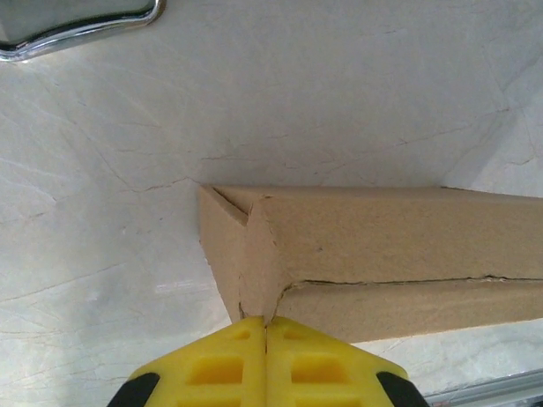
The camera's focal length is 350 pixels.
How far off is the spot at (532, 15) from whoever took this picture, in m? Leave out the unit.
0.268
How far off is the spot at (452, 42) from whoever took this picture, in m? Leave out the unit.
0.256
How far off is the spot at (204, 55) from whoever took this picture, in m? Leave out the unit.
0.214
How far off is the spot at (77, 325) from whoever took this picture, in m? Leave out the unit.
0.237
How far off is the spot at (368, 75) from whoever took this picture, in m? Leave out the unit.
0.246
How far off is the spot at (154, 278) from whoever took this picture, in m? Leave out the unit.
0.243
